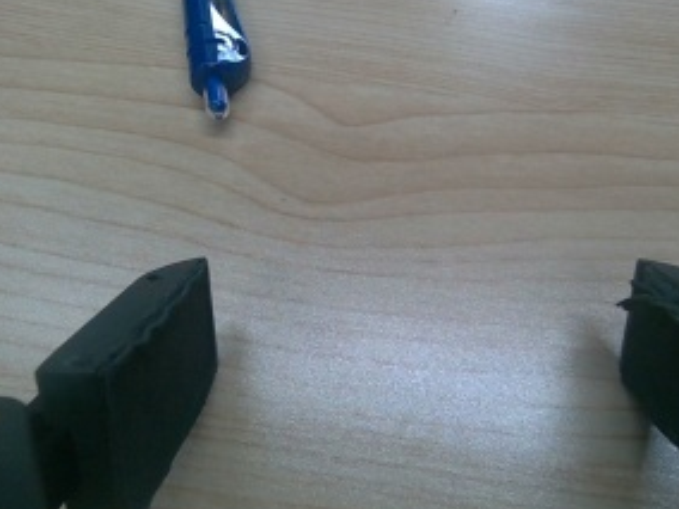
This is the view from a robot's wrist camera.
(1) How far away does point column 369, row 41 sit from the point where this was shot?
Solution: 147 millimeters
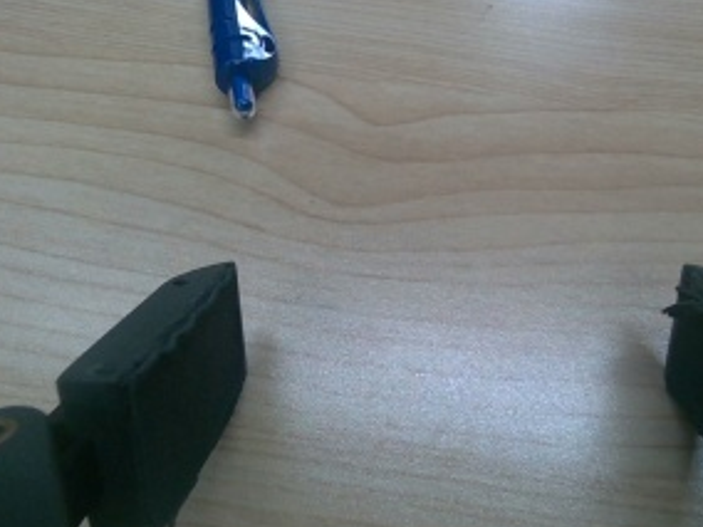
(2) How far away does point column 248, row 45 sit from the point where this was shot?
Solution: 138 millimeters
